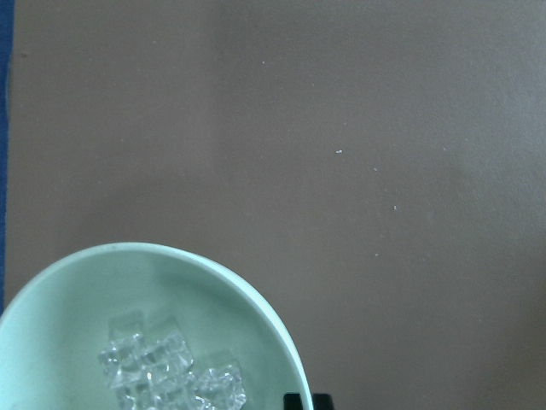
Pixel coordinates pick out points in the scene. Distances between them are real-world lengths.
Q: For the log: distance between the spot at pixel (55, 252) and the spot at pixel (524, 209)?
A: around 0.247 m
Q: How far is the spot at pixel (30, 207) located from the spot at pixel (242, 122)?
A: around 0.128 m
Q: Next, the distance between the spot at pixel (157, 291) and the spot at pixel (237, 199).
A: around 0.061 m
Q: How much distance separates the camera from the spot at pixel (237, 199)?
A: around 0.207 m
